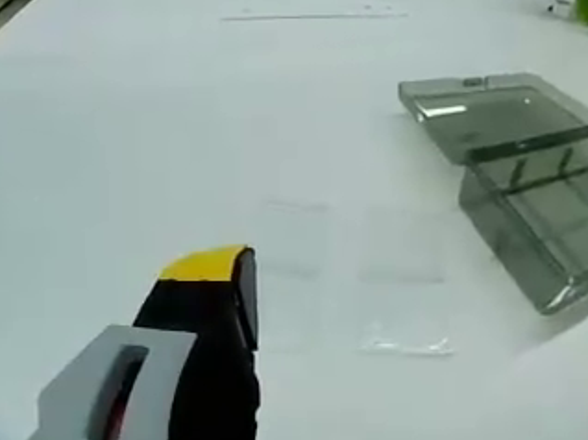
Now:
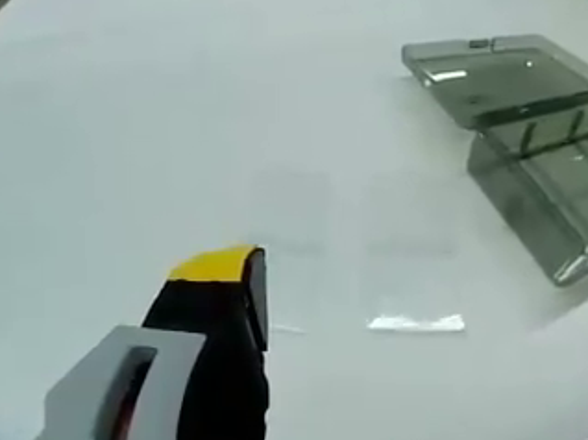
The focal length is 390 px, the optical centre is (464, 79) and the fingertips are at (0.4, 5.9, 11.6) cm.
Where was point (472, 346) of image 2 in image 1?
[460, 369]
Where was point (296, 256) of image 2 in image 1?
[290, 279]
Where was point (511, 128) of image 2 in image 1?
[500, 164]
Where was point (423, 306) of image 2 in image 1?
[414, 331]
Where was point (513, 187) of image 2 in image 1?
[500, 222]
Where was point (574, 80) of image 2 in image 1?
[564, 117]
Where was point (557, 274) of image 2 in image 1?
[543, 303]
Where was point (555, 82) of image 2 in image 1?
[546, 119]
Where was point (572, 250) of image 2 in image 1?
[556, 282]
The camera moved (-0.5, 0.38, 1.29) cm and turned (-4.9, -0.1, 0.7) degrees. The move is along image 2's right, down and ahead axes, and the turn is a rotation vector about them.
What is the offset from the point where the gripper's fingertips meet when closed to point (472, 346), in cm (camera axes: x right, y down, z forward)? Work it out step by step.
In image 1: (460, 369)
Lens distortion: too large to triangulate
Depth by eye ~ 15.9 cm
Right of the camera ~ 0.4 cm
Down from the camera ~ 13.1 cm
Offset = (right, down, depth) - fingertips = (0.4, 13.1, 15.9) - (0.4, 5.9, 11.6) = (0.0, 7.2, 4.3) cm
Would the fingertips close on that exact spot? no
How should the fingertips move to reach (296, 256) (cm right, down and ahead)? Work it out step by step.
In image 1: (290, 279)
Lens distortion: too large to triangulate
Depth by eye ~ 18.1 cm
Right of the camera ~ -9.0 cm
Down from the camera ~ 9.5 cm
Offset = (right, down, depth) - fingertips = (-9.0, 9.5, 18.1) - (0.4, 5.9, 11.6) = (-9.4, 3.6, 6.5) cm
Would the fingertips close on that exact spot? no
